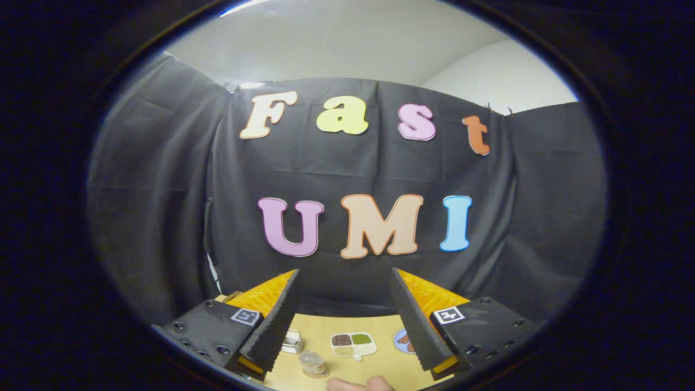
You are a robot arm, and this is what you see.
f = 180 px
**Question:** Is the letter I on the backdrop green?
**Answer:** No, the letter I is blue.

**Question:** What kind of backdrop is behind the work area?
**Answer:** It's a black cloth curtain hung up behind the table.

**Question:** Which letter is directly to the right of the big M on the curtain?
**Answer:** the blue I

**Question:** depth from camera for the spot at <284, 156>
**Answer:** 752 mm

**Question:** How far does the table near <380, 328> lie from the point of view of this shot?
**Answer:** 532 mm

